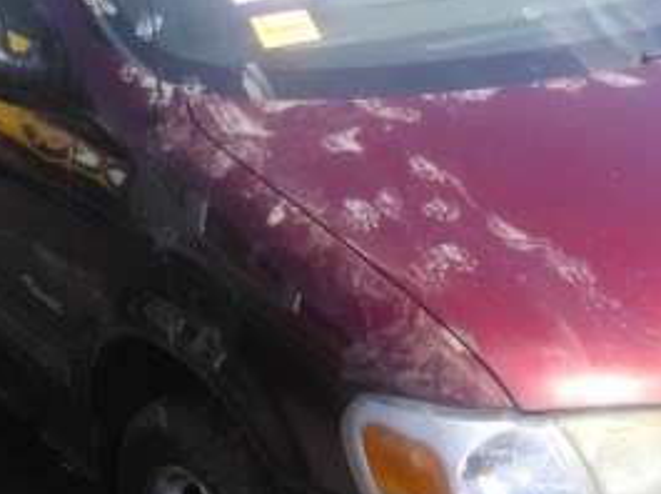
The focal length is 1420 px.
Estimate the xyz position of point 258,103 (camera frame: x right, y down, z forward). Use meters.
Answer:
(-0.13, -0.26, 2.61)

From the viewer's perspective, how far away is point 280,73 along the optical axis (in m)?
2.70

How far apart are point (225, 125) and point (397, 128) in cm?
30

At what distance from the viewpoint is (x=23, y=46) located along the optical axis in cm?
293

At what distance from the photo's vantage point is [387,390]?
79.8 inches

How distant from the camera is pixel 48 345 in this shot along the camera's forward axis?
3037mm

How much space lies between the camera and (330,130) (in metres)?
2.52

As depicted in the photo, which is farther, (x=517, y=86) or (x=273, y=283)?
(x=517, y=86)

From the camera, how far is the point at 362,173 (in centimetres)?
238

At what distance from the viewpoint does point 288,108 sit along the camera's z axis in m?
2.60

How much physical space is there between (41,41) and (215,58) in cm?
39

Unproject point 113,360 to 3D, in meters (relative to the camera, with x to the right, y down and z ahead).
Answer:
(-0.42, 0.22, 2.77)

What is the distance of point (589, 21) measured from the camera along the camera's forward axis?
3.02 metres

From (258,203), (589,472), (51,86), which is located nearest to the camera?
(589,472)

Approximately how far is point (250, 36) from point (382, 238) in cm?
73

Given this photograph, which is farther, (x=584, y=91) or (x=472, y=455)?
(x=584, y=91)

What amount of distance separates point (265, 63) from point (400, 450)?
3.22ft

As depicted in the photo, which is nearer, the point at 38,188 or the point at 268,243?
the point at 268,243

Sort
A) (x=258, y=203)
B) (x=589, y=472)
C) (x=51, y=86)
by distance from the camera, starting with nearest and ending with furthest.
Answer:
(x=589, y=472), (x=258, y=203), (x=51, y=86)

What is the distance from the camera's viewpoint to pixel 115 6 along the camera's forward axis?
279cm

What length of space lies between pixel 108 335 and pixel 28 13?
718 millimetres

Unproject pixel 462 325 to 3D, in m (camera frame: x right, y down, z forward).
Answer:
(0.19, 0.11, 2.04)

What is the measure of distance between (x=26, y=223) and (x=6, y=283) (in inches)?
9.6
